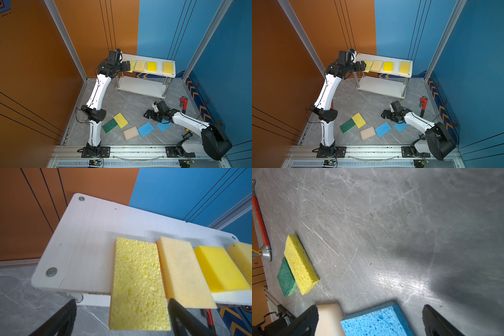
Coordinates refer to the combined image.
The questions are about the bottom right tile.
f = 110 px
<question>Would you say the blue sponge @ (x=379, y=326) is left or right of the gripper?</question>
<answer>right</answer>
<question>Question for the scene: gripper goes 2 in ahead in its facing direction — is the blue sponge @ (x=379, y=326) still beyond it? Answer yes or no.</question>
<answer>no</answer>
